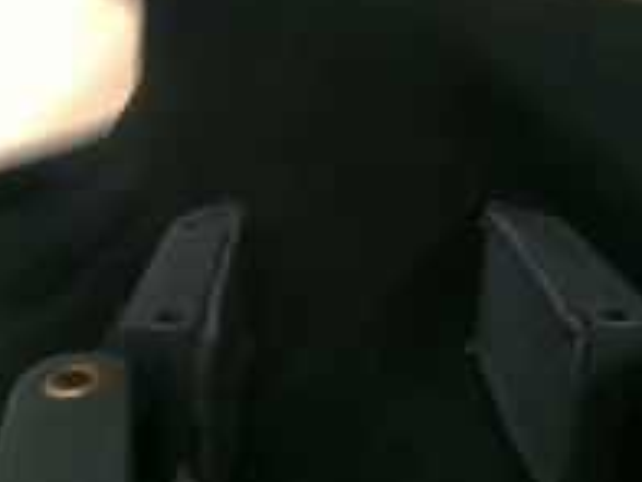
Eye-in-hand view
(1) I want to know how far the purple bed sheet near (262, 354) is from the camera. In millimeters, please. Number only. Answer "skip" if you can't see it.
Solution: skip
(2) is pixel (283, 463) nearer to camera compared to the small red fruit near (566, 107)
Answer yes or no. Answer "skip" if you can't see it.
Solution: skip
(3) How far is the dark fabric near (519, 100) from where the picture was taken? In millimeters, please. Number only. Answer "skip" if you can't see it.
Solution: 186
